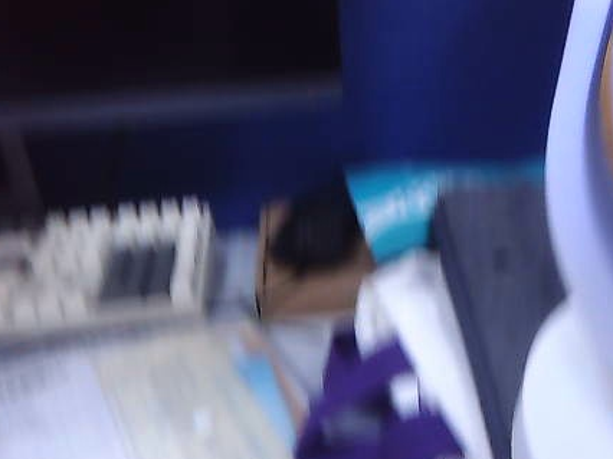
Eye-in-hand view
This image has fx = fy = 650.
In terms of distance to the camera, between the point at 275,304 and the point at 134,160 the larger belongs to the point at 134,160.
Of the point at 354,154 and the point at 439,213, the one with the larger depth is the point at 354,154.
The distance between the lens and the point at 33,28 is 46.2 centimeters.
